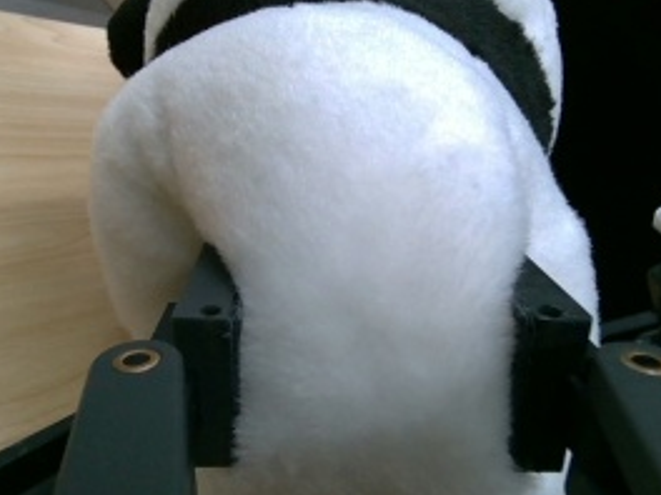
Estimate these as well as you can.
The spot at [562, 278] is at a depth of 10.7cm.
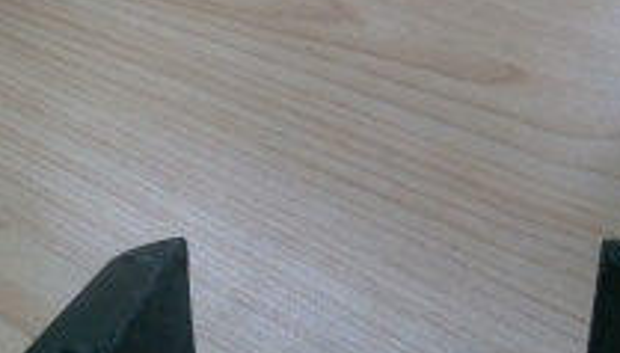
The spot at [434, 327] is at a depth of 12.6cm.
